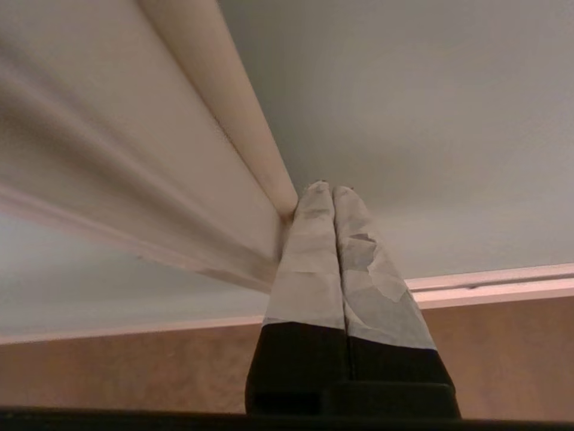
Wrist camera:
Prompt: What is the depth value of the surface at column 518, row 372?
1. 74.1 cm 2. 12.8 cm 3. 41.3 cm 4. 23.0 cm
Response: 1

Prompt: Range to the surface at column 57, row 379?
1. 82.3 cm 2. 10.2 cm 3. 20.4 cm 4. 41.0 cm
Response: 1

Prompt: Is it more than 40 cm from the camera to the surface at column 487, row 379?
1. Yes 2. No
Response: 1

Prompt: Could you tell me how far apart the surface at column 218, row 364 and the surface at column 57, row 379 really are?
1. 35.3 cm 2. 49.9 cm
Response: 1

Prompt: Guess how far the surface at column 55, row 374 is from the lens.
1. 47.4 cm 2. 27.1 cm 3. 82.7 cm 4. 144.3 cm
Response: 3

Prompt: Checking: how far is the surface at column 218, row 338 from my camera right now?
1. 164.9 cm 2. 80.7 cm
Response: 2

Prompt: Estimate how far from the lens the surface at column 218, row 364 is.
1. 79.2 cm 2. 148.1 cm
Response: 1

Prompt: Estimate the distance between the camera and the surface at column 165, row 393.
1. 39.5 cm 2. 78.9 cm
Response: 2

